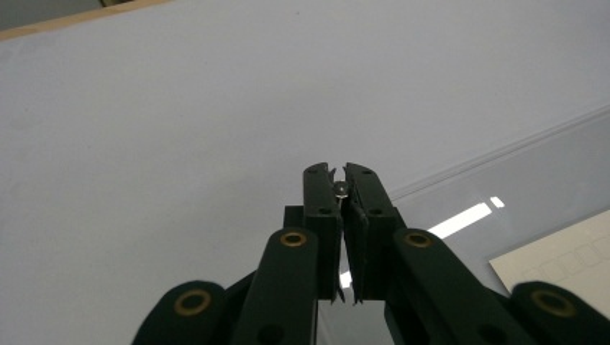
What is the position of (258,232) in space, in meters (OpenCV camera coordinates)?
(-0.023, 0.030, 0.155)

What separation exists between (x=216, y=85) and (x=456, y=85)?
159 millimetres

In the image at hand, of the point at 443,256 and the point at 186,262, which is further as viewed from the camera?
the point at 186,262

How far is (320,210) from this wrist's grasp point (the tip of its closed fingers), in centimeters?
3.2

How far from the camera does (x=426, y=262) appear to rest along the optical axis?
63 mm

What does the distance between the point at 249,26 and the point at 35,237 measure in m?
0.190

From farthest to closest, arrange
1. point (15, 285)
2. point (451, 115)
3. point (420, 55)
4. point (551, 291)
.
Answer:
point (420, 55), point (451, 115), point (15, 285), point (551, 291)

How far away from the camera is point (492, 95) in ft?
0.658

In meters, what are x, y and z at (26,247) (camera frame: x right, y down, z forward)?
(-0.137, 0.037, 0.152)

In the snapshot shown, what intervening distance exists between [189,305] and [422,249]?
4.8 centimetres

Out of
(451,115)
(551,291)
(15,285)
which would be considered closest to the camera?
(551,291)

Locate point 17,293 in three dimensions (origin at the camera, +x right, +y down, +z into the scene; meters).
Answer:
(-0.131, 0.055, 0.141)

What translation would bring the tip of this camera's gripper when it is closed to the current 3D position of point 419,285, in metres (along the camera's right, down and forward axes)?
(0.012, 0.014, -0.056)

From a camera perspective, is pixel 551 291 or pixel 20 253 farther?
pixel 20 253

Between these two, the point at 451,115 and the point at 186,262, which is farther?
the point at 451,115

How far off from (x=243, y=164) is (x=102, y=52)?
0.147 m

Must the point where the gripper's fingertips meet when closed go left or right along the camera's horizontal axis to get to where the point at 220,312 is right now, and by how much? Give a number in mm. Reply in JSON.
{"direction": "left", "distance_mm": 24}

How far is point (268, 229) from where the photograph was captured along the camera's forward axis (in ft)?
0.512

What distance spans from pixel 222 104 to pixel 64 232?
0.358 feet

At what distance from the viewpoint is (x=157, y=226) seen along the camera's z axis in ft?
0.515

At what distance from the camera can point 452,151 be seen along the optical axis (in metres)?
0.179

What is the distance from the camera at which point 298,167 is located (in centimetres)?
17.4

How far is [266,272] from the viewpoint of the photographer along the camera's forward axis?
6.1cm

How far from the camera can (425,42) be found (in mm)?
227

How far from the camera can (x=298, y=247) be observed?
6.9cm

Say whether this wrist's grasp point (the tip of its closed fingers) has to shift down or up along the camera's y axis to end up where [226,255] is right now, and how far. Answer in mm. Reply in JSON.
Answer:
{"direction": "down", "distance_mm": 32}

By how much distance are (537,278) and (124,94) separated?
0.834 ft
